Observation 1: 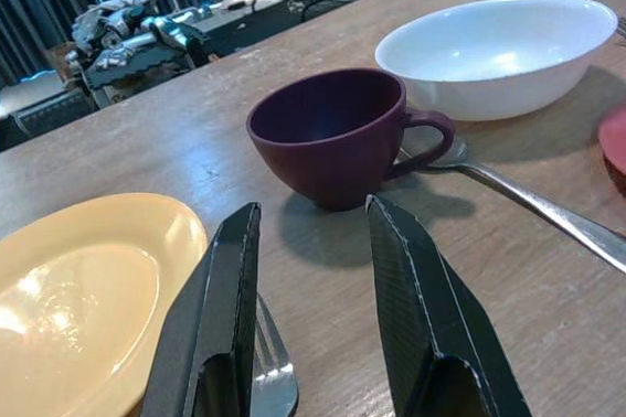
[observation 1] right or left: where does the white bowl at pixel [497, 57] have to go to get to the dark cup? left
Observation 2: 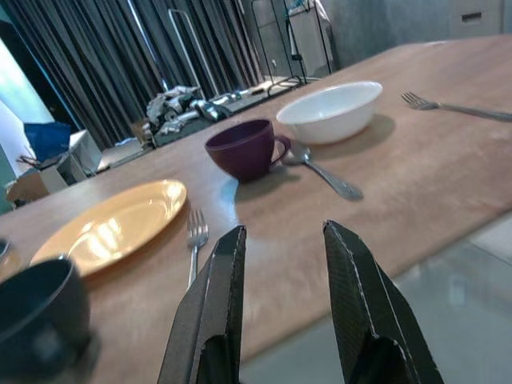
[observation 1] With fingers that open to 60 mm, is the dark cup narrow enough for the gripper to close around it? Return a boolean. false
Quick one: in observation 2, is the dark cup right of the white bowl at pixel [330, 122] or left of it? left
